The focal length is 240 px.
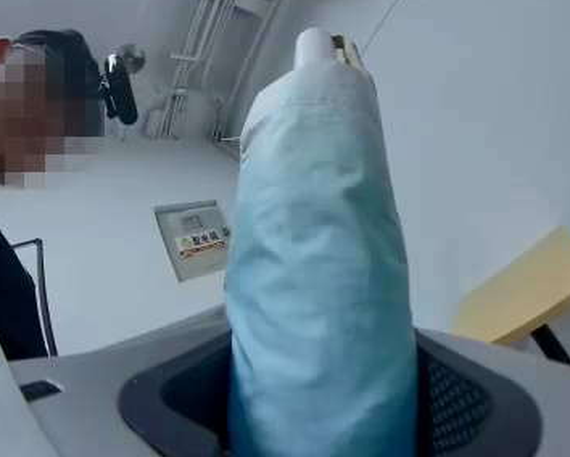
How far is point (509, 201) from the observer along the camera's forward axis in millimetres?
823

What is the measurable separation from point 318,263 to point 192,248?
161.3 cm

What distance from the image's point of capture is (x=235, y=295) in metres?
0.085

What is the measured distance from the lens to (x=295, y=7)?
1.529m

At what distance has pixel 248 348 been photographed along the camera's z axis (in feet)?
0.238

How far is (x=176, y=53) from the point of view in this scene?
163.2cm

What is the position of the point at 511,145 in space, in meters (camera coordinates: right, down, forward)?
(1.003, -0.366, 0.764)

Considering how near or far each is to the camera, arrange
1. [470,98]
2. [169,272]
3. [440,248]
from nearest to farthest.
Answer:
1. [470,98]
2. [440,248]
3. [169,272]

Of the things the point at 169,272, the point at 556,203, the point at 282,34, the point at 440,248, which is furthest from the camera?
the point at 282,34

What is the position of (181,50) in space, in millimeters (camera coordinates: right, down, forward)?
(-884, -1382, 1633)

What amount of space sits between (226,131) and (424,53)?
6.302 ft

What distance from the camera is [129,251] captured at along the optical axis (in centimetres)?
133.5

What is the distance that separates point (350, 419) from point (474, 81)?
137.3 centimetres

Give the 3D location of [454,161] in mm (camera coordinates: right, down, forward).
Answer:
(833, -328, 990)

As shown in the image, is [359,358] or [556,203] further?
[556,203]

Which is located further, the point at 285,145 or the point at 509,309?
the point at 509,309

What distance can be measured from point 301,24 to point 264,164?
2114 millimetres

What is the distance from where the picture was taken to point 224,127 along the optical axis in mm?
2312

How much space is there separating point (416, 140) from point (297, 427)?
1369 mm

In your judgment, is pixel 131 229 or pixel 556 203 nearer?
pixel 556 203

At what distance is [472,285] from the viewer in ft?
3.384

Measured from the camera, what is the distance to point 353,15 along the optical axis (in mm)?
1196

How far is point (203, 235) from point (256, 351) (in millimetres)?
1678
